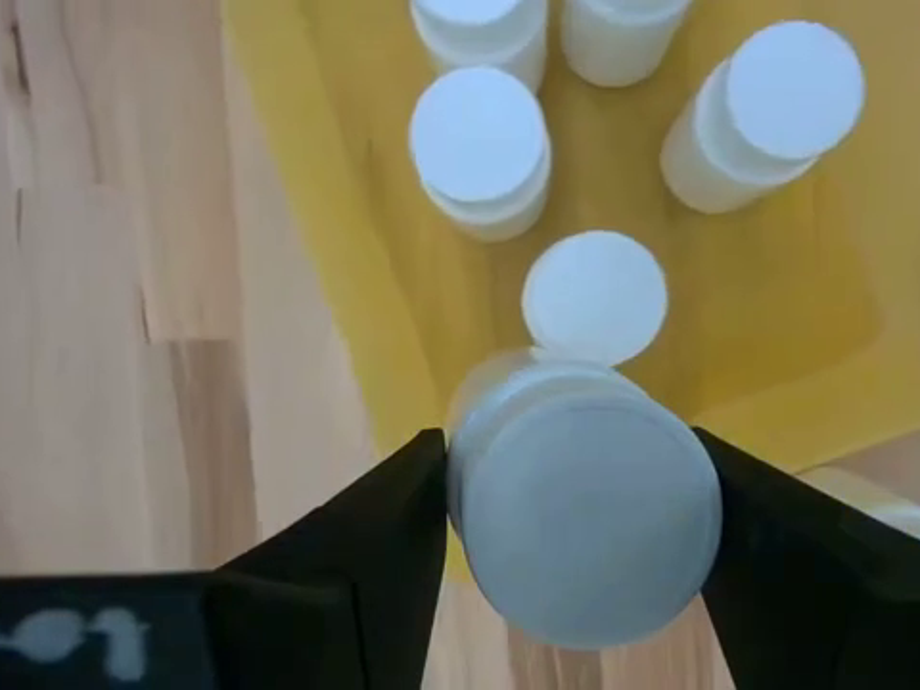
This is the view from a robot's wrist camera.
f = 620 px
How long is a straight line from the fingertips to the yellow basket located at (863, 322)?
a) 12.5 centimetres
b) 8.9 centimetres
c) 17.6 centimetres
c
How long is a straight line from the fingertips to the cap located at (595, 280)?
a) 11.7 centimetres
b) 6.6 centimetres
b
